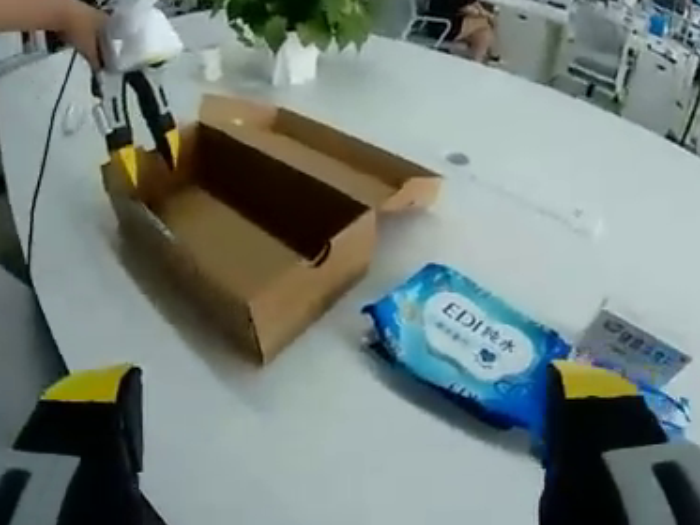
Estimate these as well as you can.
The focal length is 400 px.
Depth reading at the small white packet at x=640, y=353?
11.7 inches
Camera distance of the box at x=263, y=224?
18.5 inches
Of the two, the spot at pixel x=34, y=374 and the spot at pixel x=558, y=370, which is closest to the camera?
the spot at pixel x=558, y=370
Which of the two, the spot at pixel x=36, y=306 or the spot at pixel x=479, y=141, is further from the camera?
the spot at pixel x=479, y=141
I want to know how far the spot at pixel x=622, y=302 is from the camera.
15.6 inches
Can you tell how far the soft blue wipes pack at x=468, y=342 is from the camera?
12.8 inches
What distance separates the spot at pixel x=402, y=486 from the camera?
10.6 inches
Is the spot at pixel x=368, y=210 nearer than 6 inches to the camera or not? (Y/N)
N
